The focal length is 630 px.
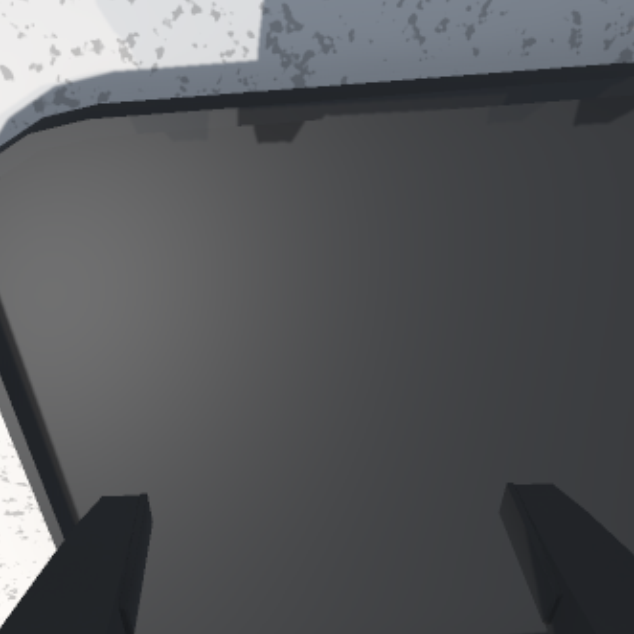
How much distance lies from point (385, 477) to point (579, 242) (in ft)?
0.348

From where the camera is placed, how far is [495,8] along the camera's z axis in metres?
0.151

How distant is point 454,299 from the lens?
0.193 m

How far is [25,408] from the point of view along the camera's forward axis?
0.641 feet

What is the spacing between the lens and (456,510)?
0.821 feet

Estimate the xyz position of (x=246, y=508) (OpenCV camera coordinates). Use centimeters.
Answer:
(-2.7, 7.3, 23.7)

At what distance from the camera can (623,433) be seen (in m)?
0.235

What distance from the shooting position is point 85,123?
0.464ft

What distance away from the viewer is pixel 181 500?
0.231 m

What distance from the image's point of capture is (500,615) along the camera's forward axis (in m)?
0.297

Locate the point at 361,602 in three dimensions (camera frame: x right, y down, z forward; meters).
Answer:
(0.018, 0.126, 0.280)

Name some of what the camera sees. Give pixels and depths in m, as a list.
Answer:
- tray (389,341): 0.200 m
